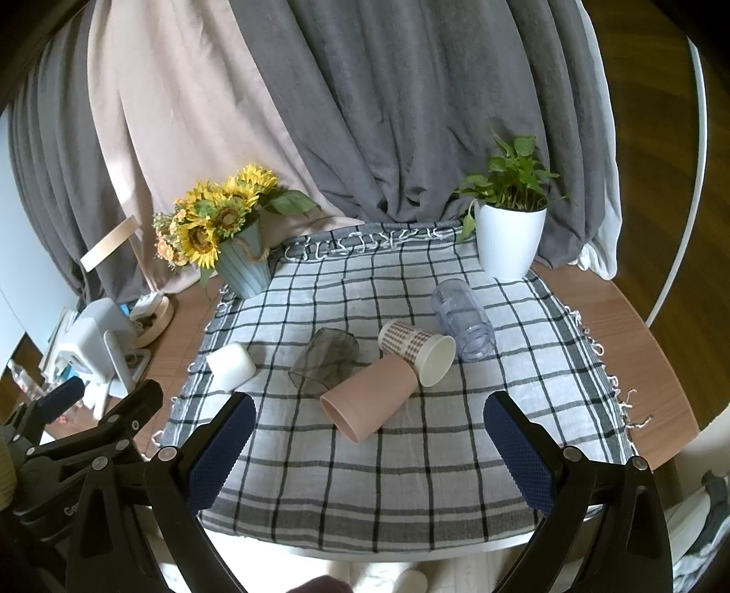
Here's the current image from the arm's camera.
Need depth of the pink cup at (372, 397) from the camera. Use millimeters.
309
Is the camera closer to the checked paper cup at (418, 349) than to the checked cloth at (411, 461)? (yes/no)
no
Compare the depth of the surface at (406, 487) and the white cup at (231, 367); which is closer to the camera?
surface at (406, 487)
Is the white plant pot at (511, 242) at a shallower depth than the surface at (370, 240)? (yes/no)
yes
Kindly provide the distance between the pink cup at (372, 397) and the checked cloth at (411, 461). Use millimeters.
93
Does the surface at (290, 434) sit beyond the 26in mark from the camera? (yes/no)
no
